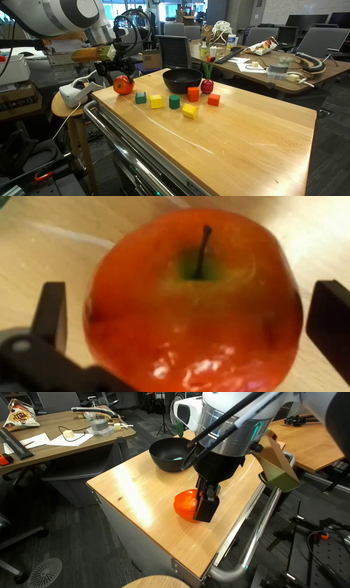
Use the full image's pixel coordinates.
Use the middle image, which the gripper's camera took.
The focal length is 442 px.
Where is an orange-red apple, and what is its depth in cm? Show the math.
Position in the image: (193, 317)
Opposite edges: (84, 315), (299, 296)
Span in pixels = √((299 − 84)² + (315 − 296)²) = 216 px
True span ≈ 7.1 cm
Distance = focal length × true span ÷ span in pixels = 442 × 7.1 ÷ 216 = 14.5 cm
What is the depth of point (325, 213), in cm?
18.2
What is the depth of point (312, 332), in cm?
15.4
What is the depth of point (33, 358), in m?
0.109
